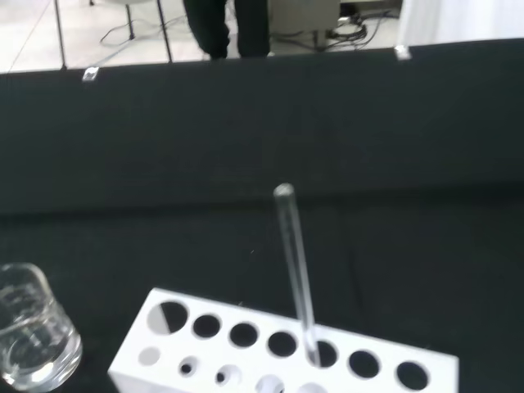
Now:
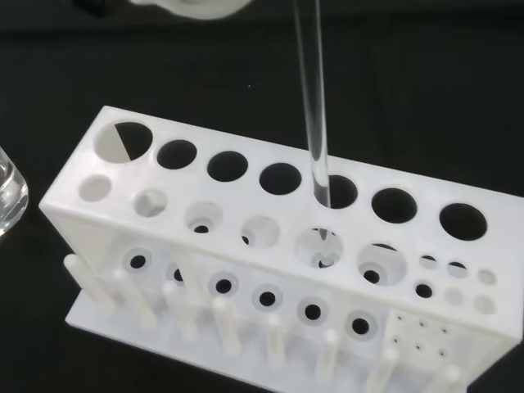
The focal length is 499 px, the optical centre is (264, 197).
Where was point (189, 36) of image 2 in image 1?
[205, 208]
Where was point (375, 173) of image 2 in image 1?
[350, 338]
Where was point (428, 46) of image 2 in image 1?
[391, 213]
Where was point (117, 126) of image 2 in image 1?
[162, 304]
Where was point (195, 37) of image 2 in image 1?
[210, 209]
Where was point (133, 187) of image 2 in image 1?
[176, 355]
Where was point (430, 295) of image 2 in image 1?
out of view
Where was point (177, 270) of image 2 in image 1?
out of view
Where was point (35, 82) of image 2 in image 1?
[85, 251]
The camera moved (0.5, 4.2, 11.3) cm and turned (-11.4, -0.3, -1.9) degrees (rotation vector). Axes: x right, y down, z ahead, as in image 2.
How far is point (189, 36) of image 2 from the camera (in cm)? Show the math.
Match in image 1: (205, 208)
Lens distortion: small
With the camera's turn undone = (205, 208) rotated by (11.4, 0.3, 1.9) degrees = (208, 106)
Parallax in y = 106 - 36 = 70 px
Pixels from centre = 106 - 197 = -91 px
Depth = (focal length * move down - pixels from centre * move ahead) / parallax = (499 * 4.2 - (-91) * 11.3) / 70 = (2095.8 - (-1028.3)) / 70 = 3124.1 / 70 = 44.6 cm
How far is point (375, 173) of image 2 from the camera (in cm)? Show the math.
Match in image 1: (350, 338)
Lens distortion: small
With the camera's turn undone = (350, 338) rotated by (11.4, 0.3, 1.9) degrees = (347, 238)
Parallax in y = 238 - 173 = 65 px
Pixels from centre = 238 - 197 = 41 px
Depth = (focal length * move down - pixels from centre * move ahead) / parallax = (499 * 4.2 - 41 * 11.3) / 65 = (2095.8 - 463.3) / 65 = 1632.5 / 65 = 25.1 cm
